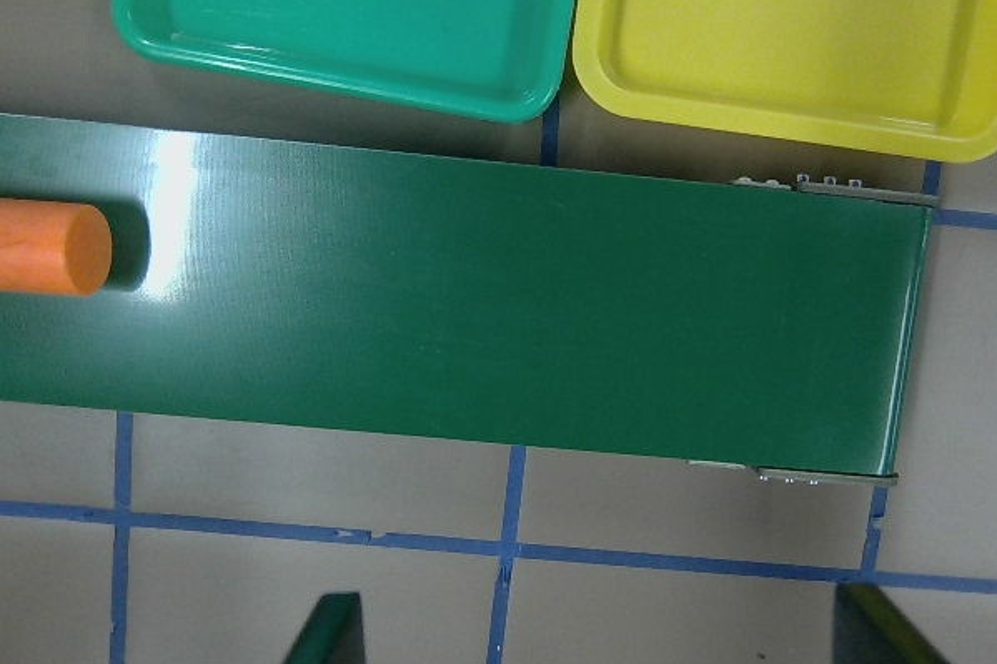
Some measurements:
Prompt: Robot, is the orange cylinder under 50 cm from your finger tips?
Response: yes

